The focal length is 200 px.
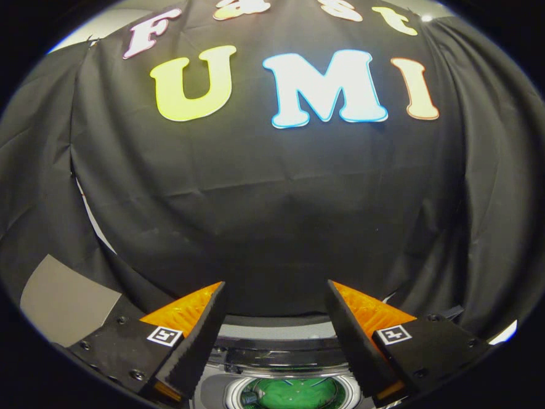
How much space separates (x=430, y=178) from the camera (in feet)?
1.96

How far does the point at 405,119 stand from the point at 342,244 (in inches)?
22.15

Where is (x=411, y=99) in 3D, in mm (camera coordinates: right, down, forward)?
(470, -418, 471)

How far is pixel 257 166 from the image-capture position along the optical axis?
61.9cm

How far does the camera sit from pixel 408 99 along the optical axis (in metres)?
0.47

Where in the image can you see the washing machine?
[274,352]

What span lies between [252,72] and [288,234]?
25.34 inches

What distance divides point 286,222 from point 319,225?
11.4cm

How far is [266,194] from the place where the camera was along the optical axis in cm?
64.7

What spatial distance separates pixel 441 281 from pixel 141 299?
145.4 cm

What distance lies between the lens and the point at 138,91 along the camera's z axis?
50.2cm

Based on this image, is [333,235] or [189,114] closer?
[189,114]

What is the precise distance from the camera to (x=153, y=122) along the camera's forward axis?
56.9cm

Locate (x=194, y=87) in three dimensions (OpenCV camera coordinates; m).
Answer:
(-0.265, -0.453, 0.532)

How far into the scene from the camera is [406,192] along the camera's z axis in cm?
61.1

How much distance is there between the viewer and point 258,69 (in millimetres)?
497

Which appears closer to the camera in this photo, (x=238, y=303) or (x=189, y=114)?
(x=189, y=114)

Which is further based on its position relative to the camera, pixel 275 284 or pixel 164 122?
pixel 275 284
